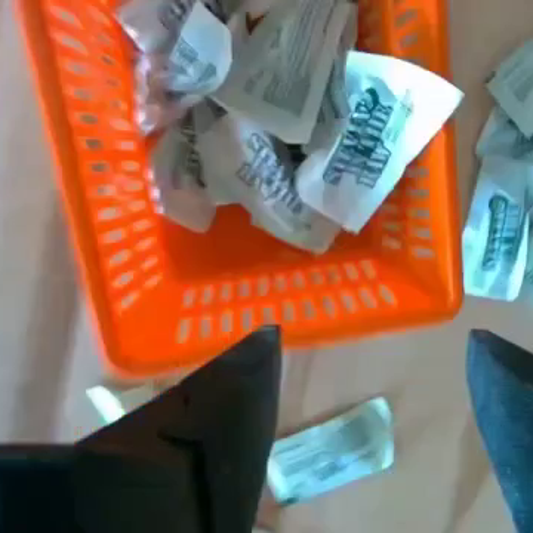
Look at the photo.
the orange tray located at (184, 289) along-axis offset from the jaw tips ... 0.08 metres
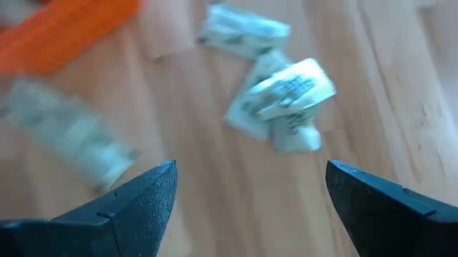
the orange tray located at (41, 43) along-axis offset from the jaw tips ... 0.04 metres
